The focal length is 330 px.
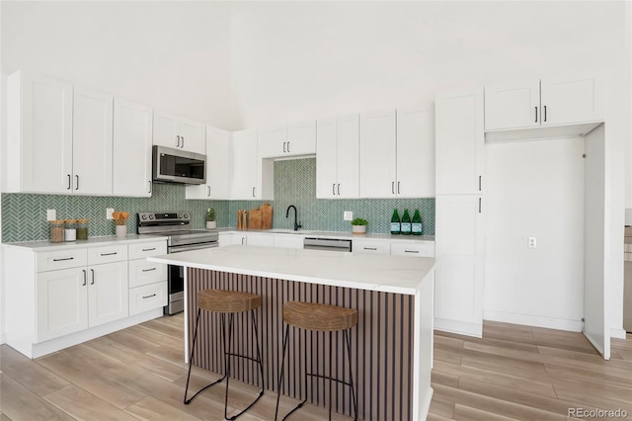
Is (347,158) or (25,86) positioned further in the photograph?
(347,158)

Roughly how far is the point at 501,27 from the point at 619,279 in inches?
109

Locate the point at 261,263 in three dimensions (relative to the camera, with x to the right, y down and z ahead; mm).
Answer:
(-358, 345, 2145)

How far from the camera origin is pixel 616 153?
3230mm

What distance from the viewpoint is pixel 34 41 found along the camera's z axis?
10.1ft

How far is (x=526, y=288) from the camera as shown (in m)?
3.57

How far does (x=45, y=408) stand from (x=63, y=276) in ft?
3.86

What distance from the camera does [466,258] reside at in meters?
3.30

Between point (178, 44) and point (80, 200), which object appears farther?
point (178, 44)

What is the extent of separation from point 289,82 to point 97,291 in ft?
11.3

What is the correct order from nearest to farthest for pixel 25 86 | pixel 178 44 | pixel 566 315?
pixel 25 86 → pixel 566 315 → pixel 178 44

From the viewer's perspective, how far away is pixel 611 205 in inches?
127

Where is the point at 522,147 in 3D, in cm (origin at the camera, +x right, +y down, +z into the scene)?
(224, -68, 356)

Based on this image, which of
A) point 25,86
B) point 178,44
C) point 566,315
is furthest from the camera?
point 178,44

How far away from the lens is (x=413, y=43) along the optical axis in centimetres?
377

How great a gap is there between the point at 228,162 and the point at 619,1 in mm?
4774

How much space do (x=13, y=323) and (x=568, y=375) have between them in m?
4.61

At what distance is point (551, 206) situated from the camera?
3471 millimetres

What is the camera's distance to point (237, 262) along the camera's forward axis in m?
2.19

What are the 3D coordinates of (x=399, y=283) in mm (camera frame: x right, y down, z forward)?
(410, 356, 1612)

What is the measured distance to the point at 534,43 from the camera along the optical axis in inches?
131

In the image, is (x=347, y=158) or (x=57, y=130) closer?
(x=57, y=130)

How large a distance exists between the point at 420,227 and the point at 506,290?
1.14 m
